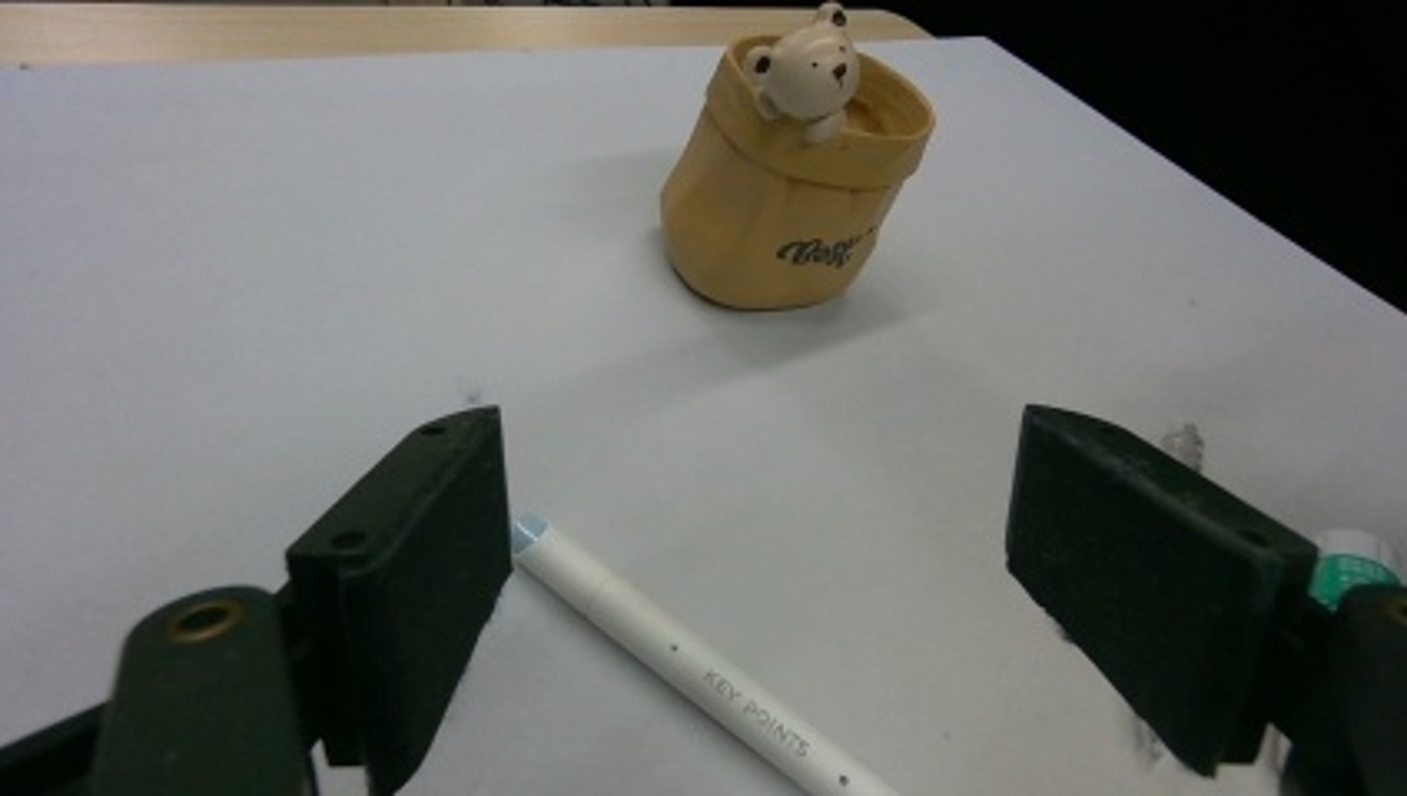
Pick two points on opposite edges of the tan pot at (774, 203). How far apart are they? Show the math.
Actual span ≈ 7.4 cm
Edge pixels: (691, 134), (882, 219)
Apparent span = √((882 - 691)² + (219 - 134)²) = 209 px
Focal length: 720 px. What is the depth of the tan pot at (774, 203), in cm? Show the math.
Distance from the camera = focal length · actual span / apparent span = 720 · 7.4 / 209 = 25.5 cm
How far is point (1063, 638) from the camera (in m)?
0.213
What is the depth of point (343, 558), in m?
0.062
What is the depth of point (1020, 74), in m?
0.552
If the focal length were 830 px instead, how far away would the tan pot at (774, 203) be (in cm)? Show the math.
Distance from the camera = focal length · actual span / apparent span = 830 · 7.4 / 209 = 29.4 cm
